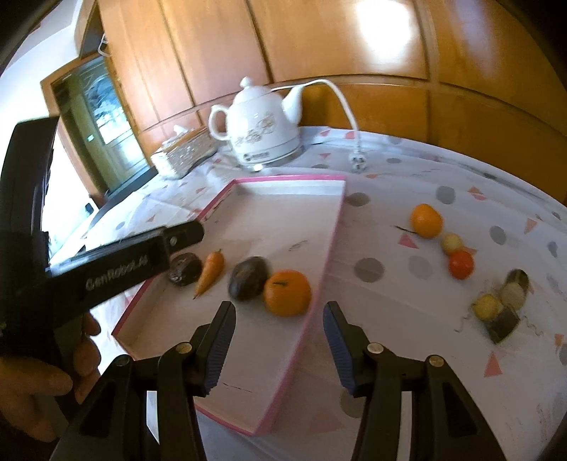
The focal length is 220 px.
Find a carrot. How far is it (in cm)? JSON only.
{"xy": [211, 271], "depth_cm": 22.8}
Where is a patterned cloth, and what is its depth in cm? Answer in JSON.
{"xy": [390, 199], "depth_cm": 26.2}
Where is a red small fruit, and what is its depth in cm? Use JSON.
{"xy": [461, 264], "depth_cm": 15.7}
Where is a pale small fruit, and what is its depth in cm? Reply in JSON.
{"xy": [452, 243], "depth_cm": 17.7}
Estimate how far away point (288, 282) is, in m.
0.17
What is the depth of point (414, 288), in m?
0.17
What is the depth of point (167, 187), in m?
0.53
